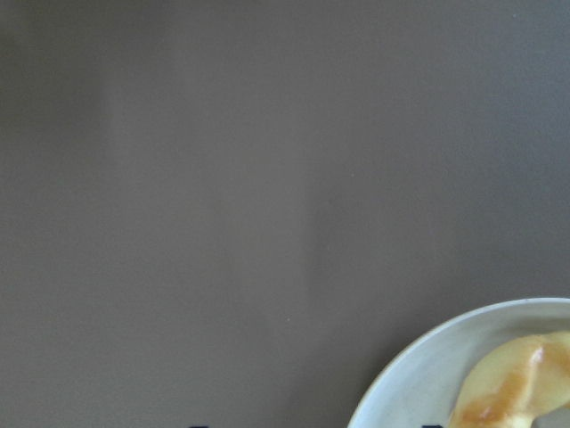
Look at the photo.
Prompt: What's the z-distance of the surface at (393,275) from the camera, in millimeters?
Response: 218 millimeters.

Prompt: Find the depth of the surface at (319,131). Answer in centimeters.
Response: 22.2 centimeters.

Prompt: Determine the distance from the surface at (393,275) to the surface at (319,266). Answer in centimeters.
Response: 3.9 centimeters.

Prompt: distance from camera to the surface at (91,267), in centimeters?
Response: 22.2 centimeters.

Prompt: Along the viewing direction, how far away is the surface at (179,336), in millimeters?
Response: 219 millimeters.

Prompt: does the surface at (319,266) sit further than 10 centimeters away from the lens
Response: Yes.

